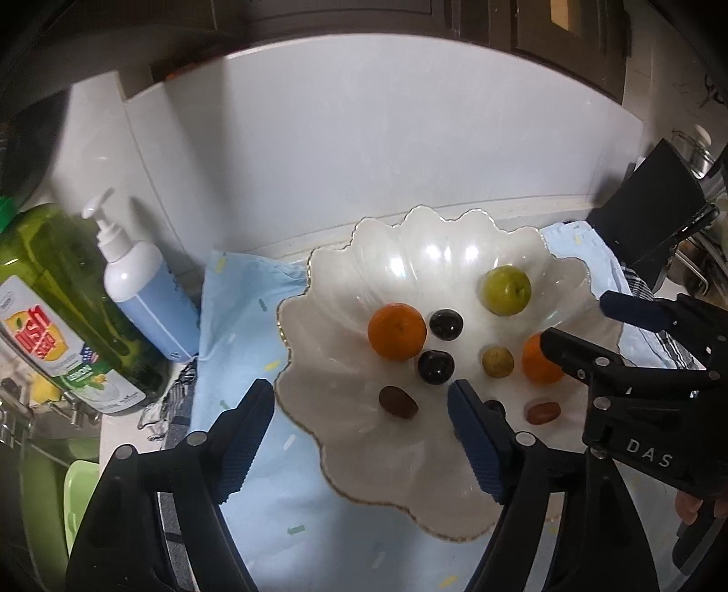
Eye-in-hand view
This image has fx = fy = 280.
<question>how far is it the point at (358, 426) to the point at (204, 402)
I need it in inches. Just the number.</question>
<answer>5.5</answer>
<question>Given the point at (467, 219) and the point at (446, 339), return the one closer to the camera.</question>
<answer>point at (446, 339)</answer>
<question>Taking depth into account, what's the distance between the point at (523, 460) and the point at (467, 219) (inches)? Just the number.</question>
<answer>10.0</answer>
<question>Range to the point at (523, 460) (inches)? Just the number.</question>
<answer>2.4</answer>
<question>The point at (540, 280) — depth (inches)? Just the number.</question>
<answer>9.4</answer>
<question>How far away from the viewer does the point at (204, 402) sit (inches)? Just the number.</question>
<answer>8.3</answer>
<question>What depth would a depth sensor at the camera report for the point at (318, 312) (inches)? Just the number.</question>
<answer>8.7</answer>
<question>What's the depth of the point at (358, 426) in this frame (inches)? Just the number.</question>
<answer>7.1</answer>
